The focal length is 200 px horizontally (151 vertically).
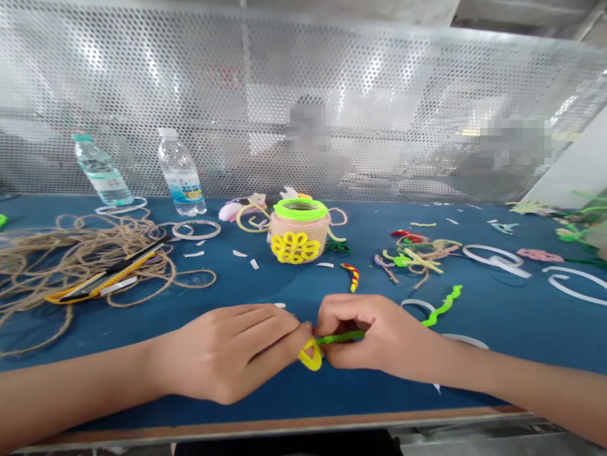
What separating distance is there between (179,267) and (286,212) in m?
0.205

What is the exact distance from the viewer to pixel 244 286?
277mm

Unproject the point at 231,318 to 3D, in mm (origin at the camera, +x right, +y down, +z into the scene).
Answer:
(-52, 86, 142)

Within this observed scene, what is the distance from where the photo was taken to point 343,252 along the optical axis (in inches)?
14.65

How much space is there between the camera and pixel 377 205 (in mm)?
668

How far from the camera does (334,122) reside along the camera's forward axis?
1.086m

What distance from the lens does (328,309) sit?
17.1cm

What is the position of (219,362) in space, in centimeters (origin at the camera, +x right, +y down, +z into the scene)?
(-5.0, 10.5, 11.5)

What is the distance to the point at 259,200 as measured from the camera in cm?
55.0

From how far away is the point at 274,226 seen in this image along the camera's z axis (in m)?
0.291

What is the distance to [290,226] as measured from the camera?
0.901ft

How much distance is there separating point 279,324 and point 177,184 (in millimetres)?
440

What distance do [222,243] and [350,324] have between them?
0.285 m

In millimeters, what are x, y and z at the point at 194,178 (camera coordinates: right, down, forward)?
(-246, -147, 447)

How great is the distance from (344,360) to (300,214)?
201 millimetres

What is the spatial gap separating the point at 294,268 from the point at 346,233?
18.8 centimetres

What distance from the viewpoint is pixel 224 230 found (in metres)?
0.424

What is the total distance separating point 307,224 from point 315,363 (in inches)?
7.41
